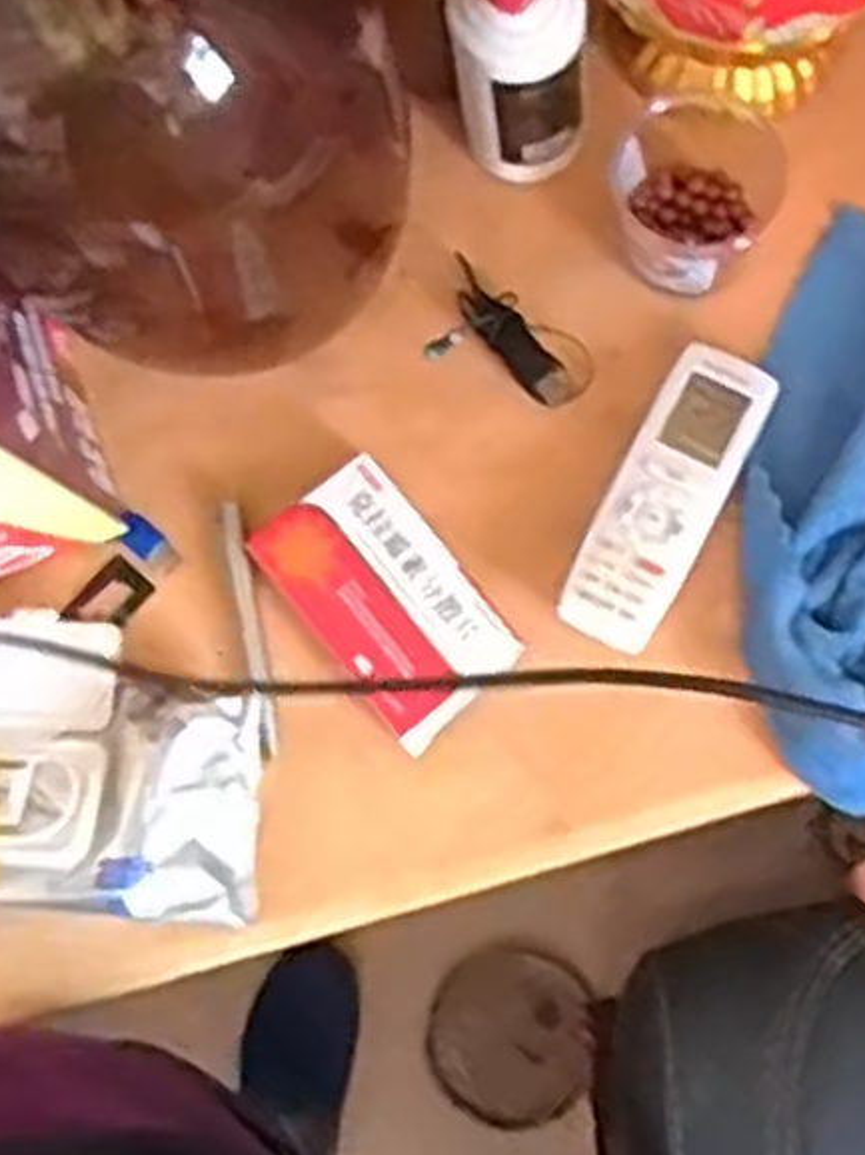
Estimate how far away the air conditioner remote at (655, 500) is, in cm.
71.5
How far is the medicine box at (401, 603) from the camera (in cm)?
71.2
